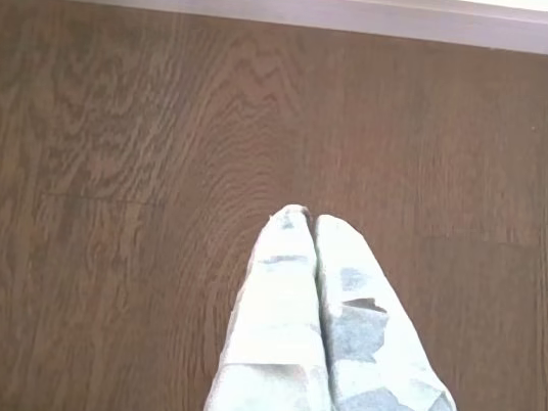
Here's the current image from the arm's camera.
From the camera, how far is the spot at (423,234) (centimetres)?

72.0 centimetres

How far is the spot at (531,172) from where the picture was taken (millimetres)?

746 millimetres

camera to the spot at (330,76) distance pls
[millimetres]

756 millimetres

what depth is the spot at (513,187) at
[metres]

0.740 metres

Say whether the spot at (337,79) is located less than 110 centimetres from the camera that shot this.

yep

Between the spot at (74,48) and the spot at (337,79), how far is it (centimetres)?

29.7 centimetres

